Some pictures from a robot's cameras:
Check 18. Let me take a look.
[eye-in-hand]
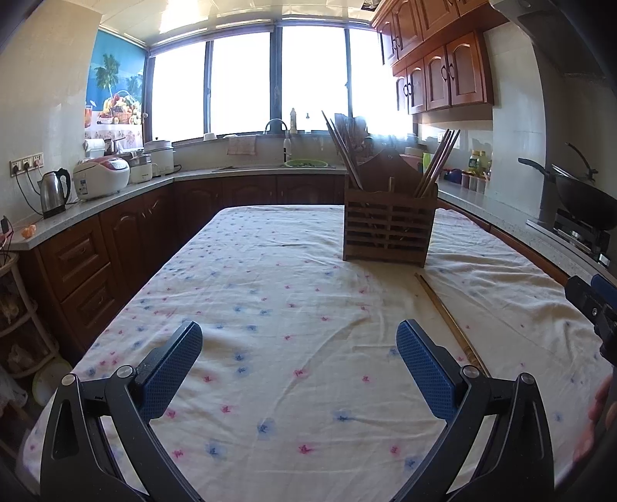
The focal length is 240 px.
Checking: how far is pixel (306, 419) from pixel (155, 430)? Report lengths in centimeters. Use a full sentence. A string stretched from pixel (306, 419) to pixel (155, 430) would measure 11.6 cm.
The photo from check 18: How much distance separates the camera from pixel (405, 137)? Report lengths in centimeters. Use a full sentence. The camera is separated from pixel (405, 137) by 176.2 cm.
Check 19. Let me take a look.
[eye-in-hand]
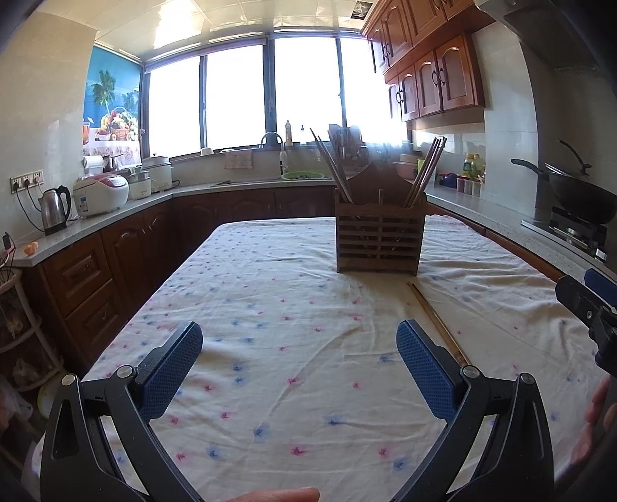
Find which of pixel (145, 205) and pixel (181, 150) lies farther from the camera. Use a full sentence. Of pixel (145, 205) and pixel (181, 150), the more distant from the viewpoint is pixel (181, 150).
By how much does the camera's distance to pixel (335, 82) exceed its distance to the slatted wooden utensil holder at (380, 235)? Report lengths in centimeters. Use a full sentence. The depth of pixel (335, 82) exceeds that of the slatted wooden utensil holder at (380, 235) by 141.4 cm.
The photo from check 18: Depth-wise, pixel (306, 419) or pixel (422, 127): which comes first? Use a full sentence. Looking at pixel (306, 419) and pixel (422, 127), what sits nearer the lens is pixel (306, 419).
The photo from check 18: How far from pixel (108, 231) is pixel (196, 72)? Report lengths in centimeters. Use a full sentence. The estimated distance from pixel (108, 231) to pixel (196, 72) is 184.9 cm.
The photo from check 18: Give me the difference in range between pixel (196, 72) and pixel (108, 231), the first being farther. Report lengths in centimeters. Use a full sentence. Along the optical axis, pixel (196, 72) is offset behind pixel (108, 231) by 82.3 cm.
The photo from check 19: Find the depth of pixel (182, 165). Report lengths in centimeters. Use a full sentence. Along the camera's viewing axis, pixel (182, 165) is 189.2 cm out.
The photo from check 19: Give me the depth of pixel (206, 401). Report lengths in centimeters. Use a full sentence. Looking through the camera, pixel (206, 401) is about 16.8 cm away.
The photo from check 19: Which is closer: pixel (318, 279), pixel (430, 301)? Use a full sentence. Between pixel (318, 279) and pixel (430, 301), the one closer to the camera is pixel (430, 301).
